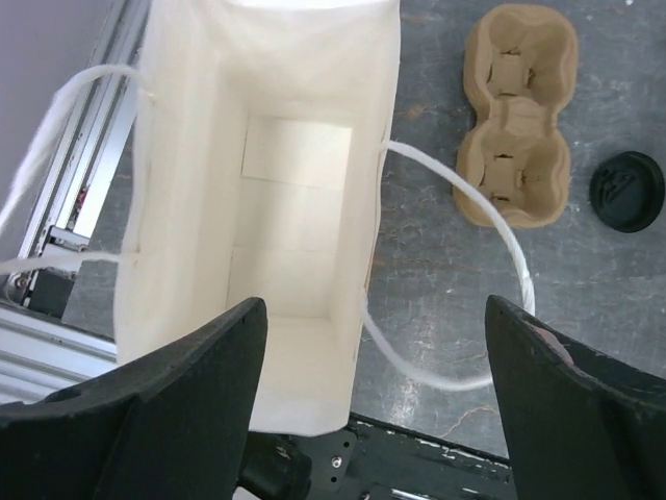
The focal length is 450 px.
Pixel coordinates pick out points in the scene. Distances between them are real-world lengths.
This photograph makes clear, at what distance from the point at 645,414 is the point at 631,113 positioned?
56.7 cm

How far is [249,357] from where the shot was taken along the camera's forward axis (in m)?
0.132

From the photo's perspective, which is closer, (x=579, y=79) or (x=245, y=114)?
(x=245, y=114)

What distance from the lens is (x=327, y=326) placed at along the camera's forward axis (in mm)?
477

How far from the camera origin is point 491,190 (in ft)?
1.495

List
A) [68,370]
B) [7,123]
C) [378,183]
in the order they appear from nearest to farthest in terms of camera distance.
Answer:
1. [378,183]
2. [7,123]
3. [68,370]

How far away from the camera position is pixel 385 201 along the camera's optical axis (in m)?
0.488

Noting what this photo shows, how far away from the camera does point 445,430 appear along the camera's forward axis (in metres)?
0.497

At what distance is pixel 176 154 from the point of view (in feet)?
0.853

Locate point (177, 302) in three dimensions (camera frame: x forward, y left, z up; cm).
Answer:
(28.8, 9.5, -3.3)

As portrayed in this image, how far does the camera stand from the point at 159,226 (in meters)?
0.248

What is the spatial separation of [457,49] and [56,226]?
46.9 centimetres

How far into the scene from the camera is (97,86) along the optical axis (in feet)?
1.623

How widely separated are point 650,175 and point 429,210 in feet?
0.856

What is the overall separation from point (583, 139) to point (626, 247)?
0.455 ft

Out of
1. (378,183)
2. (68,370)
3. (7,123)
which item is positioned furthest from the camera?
(68,370)

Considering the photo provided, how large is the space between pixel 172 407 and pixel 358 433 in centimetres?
44.6

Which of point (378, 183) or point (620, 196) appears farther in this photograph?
point (620, 196)

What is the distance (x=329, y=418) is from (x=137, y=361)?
141 millimetres

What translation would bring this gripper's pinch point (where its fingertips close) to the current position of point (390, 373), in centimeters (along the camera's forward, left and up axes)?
(34.5, -5.1, -11.7)

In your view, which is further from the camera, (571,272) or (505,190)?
(571,272)

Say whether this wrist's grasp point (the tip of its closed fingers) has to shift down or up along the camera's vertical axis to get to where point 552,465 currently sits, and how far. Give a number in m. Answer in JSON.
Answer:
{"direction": "down", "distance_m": 0.025}

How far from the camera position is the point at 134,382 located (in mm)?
85

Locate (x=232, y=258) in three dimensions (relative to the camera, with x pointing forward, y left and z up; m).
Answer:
(0.481, 0.103, -0.009)

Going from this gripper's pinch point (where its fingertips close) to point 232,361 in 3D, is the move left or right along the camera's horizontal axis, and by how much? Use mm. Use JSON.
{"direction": "left", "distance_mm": 39}

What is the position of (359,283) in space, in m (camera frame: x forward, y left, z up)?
(0.227, -0.014, -0.017)

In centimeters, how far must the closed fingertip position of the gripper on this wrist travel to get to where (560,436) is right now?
7.4
